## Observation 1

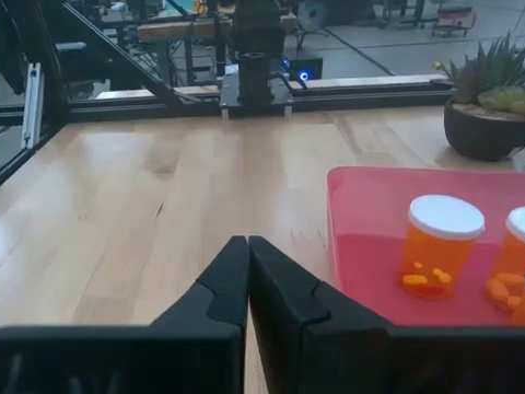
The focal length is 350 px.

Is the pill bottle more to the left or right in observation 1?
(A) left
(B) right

B

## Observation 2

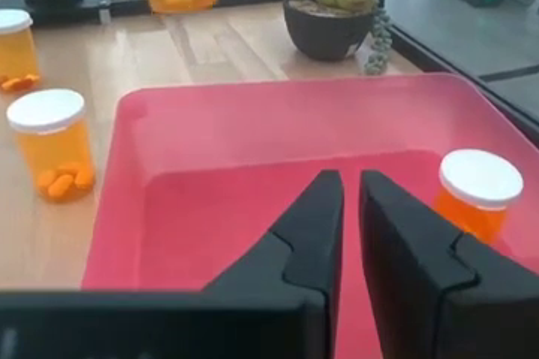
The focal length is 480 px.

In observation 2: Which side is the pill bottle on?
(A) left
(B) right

A

